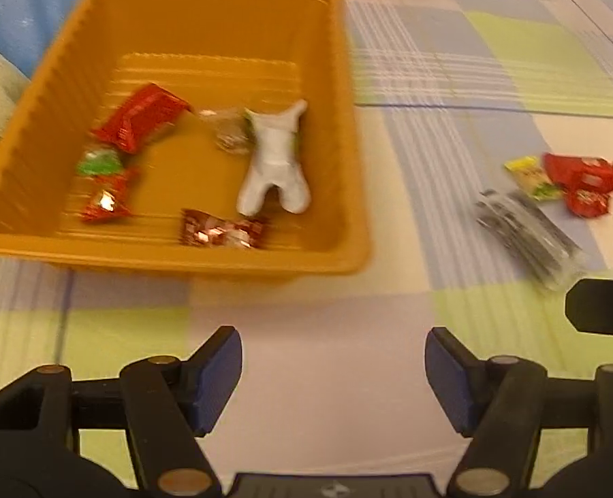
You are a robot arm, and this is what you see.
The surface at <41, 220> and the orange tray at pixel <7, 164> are 5 centimeters apart.
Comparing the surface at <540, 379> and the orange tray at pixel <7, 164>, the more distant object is the orange tray at pixel <7, 164>.
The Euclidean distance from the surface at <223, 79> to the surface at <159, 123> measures 9 centimeters.
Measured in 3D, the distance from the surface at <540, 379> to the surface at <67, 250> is 21 centimeters.
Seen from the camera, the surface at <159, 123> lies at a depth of 34 centimeters.
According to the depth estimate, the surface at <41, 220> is 29 centimeters from the camera.
